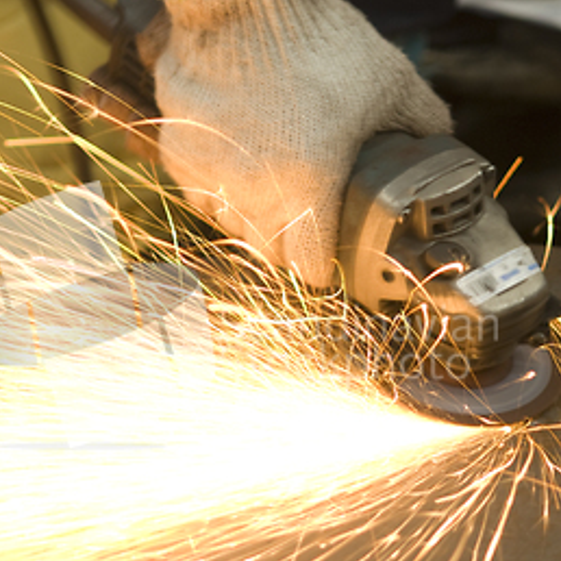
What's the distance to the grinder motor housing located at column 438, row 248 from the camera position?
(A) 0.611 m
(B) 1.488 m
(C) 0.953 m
(A)
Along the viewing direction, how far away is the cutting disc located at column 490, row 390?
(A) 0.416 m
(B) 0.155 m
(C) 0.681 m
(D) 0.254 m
(C)
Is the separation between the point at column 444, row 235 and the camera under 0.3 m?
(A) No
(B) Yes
(A)
